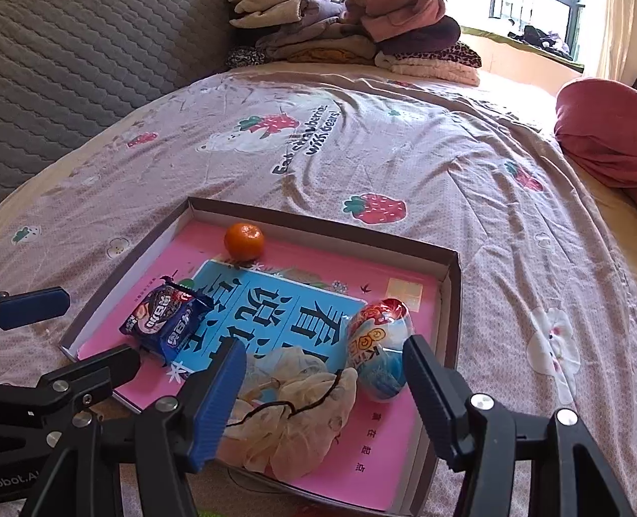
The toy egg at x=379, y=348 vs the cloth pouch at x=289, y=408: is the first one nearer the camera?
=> no
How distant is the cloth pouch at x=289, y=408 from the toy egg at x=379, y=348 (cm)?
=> About 6.3 cm, straight-line.
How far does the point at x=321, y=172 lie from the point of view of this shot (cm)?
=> 40.7 cm or so.
